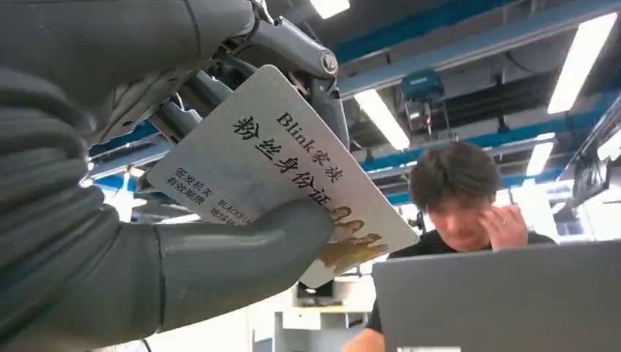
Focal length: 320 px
[request] I'd like to know the distance between the surface at (348, 334) and the surface at (311, 29). Report lengths in feet. Just the number.
[reply] 7.4
[request] What is the distance between the camera and the surface at (348, 334), in feet? Just the number.
[reply] 7.3
[request] is the camera less than 20 ft away from the surface at (311, 29)
Reply YES or NO.
[reply] YES
[request] Let me know the depth of the surface at (296, 18). Report lengths in feet. Just the number.
[reply] 7.2
